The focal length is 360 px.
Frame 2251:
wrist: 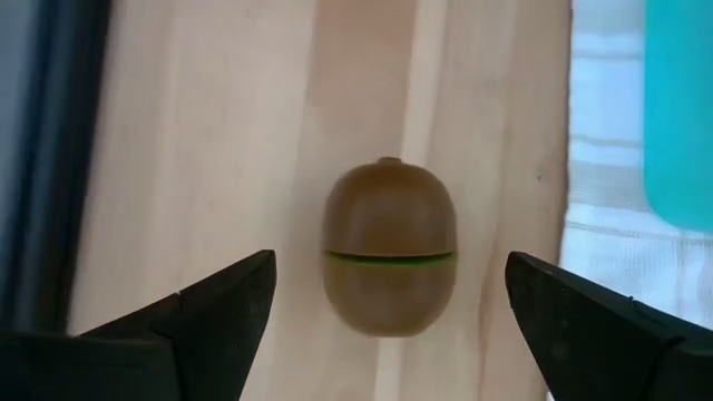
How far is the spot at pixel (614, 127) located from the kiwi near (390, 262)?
roughly 0.121 m
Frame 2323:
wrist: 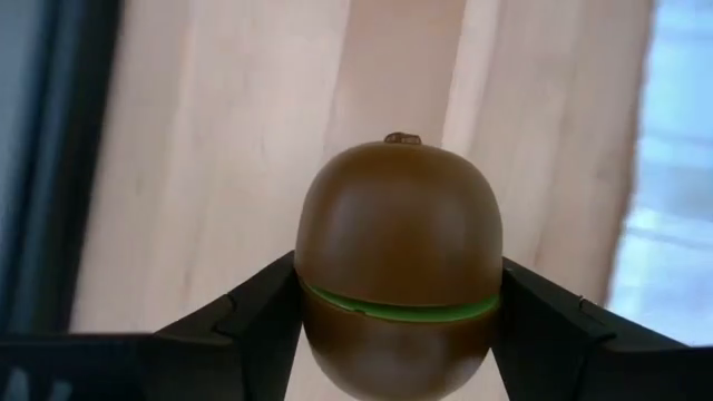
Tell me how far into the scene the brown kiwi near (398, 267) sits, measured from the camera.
roughly 0.070 m
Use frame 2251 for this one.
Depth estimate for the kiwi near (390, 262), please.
roughly 0.115 m
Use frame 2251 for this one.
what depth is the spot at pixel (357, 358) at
roughly 0.155 m
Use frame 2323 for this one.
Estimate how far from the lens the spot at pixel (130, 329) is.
roughly 0.151 m
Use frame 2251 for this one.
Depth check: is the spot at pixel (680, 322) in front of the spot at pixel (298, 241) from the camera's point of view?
yes
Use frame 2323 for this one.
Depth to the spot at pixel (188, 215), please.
roughly 0.150 m
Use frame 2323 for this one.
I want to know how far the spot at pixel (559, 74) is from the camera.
roughly 0.140 m
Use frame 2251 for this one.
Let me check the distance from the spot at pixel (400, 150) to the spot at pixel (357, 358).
roughly 0.092 m
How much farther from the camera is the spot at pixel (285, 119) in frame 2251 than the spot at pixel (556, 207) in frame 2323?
0.025 m
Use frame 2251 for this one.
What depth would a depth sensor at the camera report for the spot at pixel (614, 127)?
roughly 0.156 m
